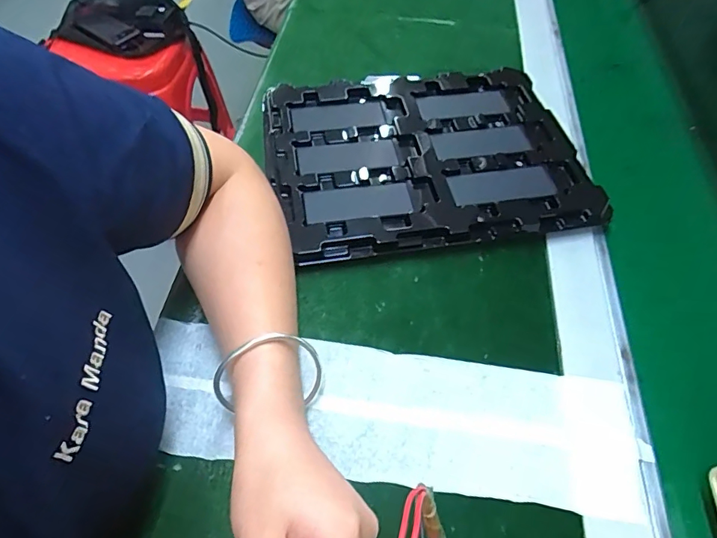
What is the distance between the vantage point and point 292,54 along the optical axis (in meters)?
0.58

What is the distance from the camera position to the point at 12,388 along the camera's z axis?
177 millimetres

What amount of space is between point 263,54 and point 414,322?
1.02m

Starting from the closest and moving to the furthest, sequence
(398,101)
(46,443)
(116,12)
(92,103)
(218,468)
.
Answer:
(46,443) → (92,103) → (218,468) → (398,101) → (116,12)

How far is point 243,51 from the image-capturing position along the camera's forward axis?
3.756 ft

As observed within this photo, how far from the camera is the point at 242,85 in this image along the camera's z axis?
1.21 meters

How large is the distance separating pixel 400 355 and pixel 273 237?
0.409 ft

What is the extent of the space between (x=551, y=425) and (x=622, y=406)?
0.171 feet

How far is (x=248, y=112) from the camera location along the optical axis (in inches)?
18.78

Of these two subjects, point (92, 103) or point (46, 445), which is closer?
point (46, 445)

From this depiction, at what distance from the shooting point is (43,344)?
196mm

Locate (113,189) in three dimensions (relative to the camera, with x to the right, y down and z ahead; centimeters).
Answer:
(-13.0, -4.2, 24.4)

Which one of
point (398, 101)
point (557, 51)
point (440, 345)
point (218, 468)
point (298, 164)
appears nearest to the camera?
point (218, 468)

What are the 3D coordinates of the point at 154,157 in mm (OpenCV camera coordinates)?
(-120, -65, 270)

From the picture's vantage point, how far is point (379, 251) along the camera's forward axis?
37.6 centimetres

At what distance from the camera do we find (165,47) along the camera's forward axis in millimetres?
1117

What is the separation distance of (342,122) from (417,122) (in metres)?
0.07

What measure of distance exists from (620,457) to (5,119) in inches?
14.96

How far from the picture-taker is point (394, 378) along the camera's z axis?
325 mm

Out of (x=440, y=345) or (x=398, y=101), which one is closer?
(x=440, y=345)

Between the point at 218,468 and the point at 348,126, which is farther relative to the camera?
the point at 348,126

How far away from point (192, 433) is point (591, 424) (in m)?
0.26

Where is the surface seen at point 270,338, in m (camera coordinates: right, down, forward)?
(-0.053, 0.042, 0.277)
